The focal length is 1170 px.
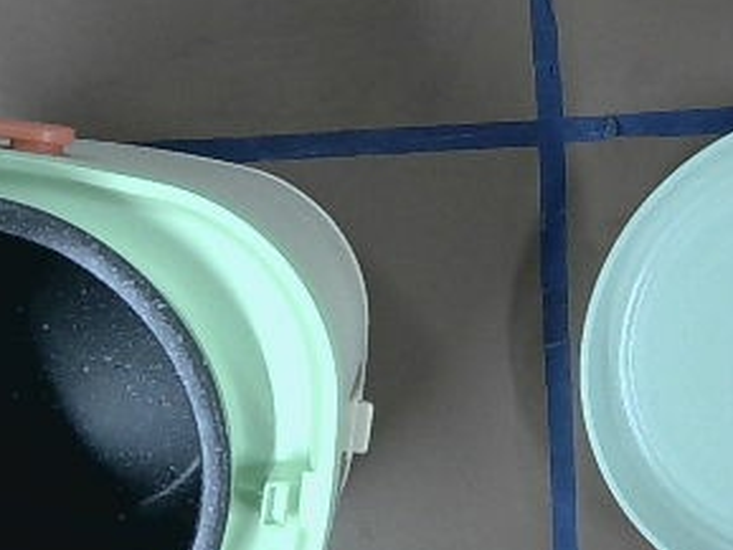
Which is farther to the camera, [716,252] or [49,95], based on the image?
[49,95]

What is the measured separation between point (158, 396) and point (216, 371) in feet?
0.432

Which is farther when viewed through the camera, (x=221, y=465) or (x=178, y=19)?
(x=178, y=19)

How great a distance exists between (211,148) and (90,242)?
0.184 metres

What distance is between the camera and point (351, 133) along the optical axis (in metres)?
0.464

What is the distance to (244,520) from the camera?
30.5cm

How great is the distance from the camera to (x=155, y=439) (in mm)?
425

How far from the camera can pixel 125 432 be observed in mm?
431

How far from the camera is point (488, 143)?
18.08 inches

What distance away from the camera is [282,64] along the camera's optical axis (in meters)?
0.463

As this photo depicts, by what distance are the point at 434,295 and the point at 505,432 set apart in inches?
2.51

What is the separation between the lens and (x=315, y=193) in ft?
1.541

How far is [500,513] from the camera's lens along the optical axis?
482 mm

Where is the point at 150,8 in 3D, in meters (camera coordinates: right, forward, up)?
(-0.083, 0.466, 0.104)

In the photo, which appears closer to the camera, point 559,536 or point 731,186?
point 731,186

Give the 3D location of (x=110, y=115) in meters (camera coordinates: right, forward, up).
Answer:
(-0.101, 0.473, 0.063)

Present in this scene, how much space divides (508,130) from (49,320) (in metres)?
0.186

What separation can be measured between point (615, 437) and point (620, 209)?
90 millimetres

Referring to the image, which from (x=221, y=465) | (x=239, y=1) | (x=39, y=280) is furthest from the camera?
(x=239, y=1)

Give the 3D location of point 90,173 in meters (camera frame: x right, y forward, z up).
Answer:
(-0.070, 0.307, 0.026)

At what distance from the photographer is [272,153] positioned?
0.469m

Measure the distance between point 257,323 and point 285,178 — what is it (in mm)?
176

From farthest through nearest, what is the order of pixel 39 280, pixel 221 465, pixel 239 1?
pixel 239 1 → pixel 39 280 → pixel 221 465
